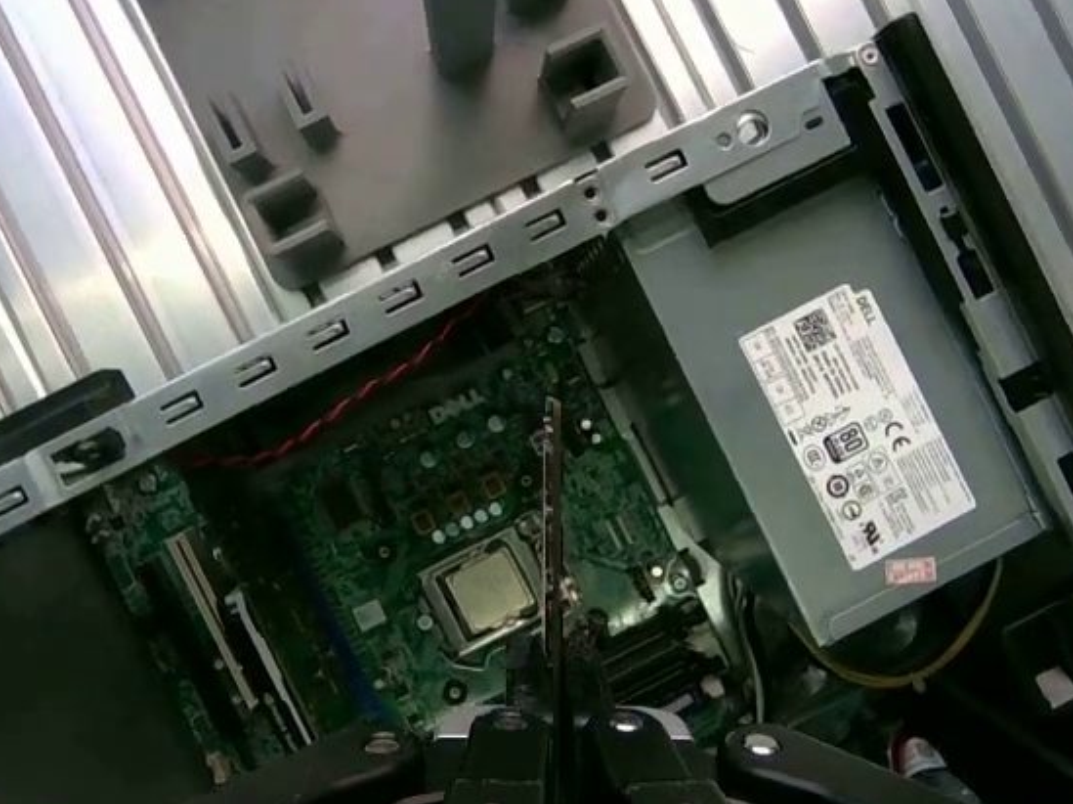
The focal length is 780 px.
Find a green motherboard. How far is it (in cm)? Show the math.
Location: (313, 591)
Edge pixels: (155, 656), (630, 448)
Size in pixels = √((630 − 155)² + (656 − 448)²) = 519 px
Real size ≈ 24.3 cm
Distance from the camera = focal length × real size / size in pixels = 780 × 24.3 / 519 = 36.5 cm
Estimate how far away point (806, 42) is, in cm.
38.6
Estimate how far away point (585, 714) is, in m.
0.125
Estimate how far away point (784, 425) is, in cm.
22.8
